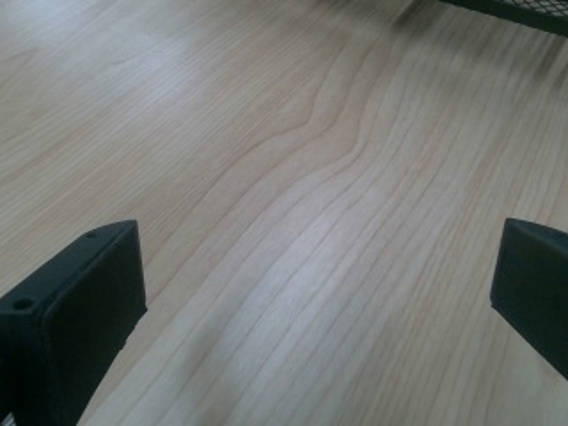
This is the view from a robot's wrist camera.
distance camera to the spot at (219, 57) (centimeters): 20.0
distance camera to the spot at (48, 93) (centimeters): 19.1
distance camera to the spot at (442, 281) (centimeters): 13.4
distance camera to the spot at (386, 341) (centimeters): 12.5
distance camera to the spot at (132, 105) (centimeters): 18.4
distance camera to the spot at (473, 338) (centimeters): 12.4
